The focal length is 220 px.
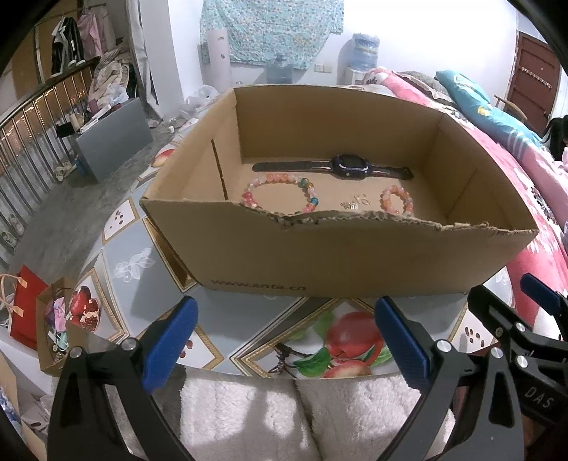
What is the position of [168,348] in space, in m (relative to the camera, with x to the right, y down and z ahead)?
(-0.046, 0.047, 0.070)

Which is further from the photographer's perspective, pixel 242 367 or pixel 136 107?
pixel 136 107

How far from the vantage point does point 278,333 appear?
16.5 cm

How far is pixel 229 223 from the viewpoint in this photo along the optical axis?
0.10 m

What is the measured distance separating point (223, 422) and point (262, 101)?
0.35 m

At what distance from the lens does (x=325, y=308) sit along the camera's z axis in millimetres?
177

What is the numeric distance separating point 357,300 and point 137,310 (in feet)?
0.69

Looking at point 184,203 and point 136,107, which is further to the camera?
point 136,107

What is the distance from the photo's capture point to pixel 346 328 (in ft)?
0.54

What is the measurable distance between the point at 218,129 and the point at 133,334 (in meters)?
0.22

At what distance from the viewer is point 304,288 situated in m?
0.17

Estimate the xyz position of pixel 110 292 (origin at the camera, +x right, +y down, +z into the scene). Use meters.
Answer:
(-0.193, 0.066, 0.179)

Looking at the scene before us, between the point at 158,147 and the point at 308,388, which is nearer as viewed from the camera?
the point at 308,388

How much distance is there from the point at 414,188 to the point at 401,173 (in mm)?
33

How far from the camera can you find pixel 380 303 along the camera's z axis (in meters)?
0.10

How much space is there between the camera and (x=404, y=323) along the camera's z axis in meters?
0.08

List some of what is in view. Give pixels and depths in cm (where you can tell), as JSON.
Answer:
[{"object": "dark blue smartwatch", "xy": [350, 165], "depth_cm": 27.8}, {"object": "smaller pink beaded bracelet", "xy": [396, 201]}, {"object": "larger pink beaded bracelet", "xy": [280, 194]}, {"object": "open cardboard box", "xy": [341, 256], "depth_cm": 12.2}]

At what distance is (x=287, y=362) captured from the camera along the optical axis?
0.501 ft
